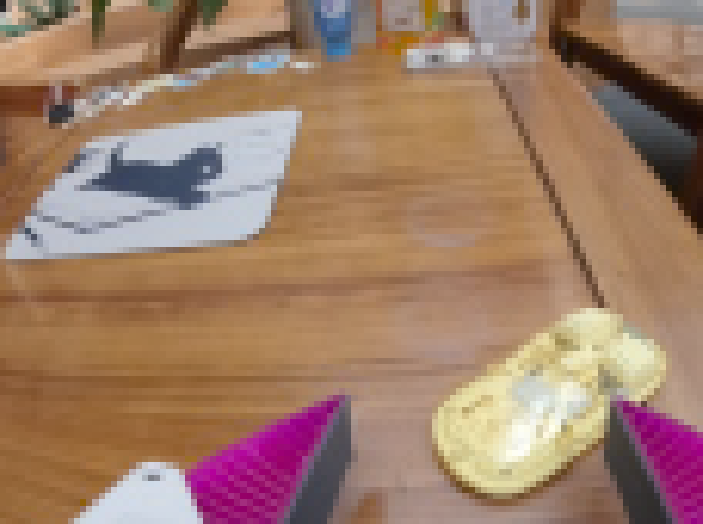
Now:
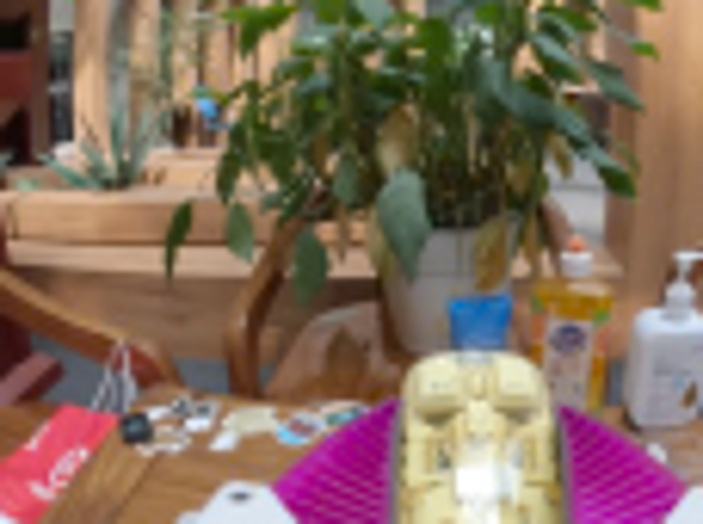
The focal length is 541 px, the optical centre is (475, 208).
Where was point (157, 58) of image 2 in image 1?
out of view
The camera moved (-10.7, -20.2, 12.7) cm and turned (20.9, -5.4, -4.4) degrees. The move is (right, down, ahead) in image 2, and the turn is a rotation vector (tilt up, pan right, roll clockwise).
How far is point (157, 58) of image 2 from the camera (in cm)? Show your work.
Match in image 1: out of view, so can't triangulate
Depth by eye ~ 505.6 cm
